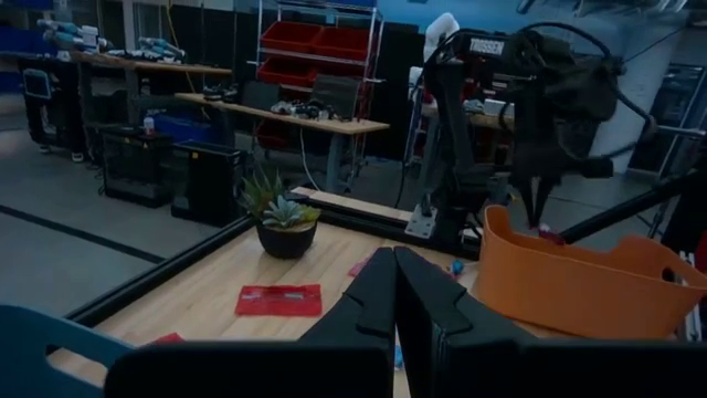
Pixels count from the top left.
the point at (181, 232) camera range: 7.8 feet
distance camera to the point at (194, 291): 1.6 feet
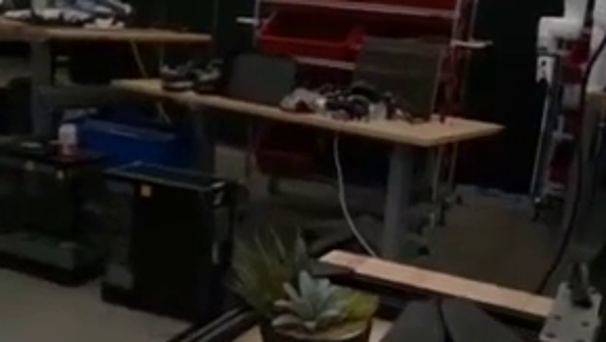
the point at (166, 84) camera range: 11.3 feet
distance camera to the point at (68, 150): 9.6 feet
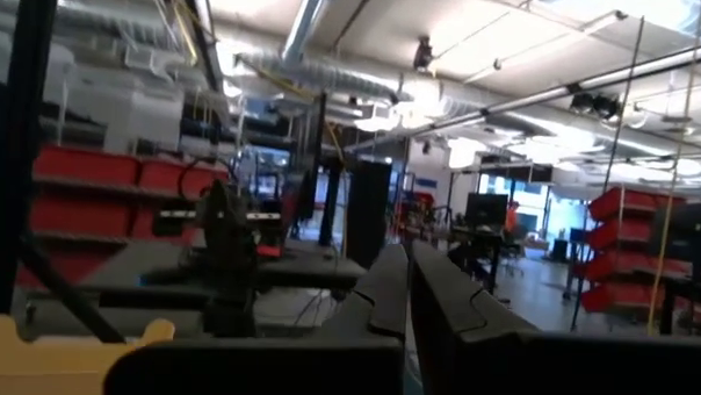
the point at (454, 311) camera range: 0.2 feet
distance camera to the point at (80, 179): 7.7 feet
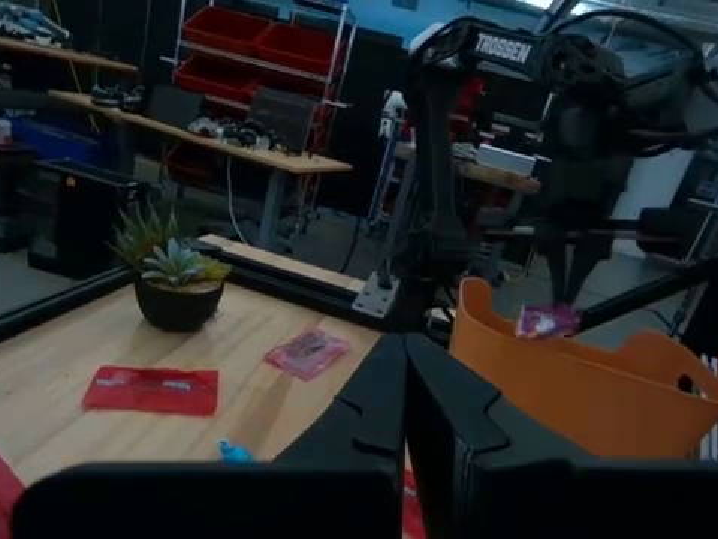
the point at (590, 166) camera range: 1.4 feet
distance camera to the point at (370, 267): 10.9 feet
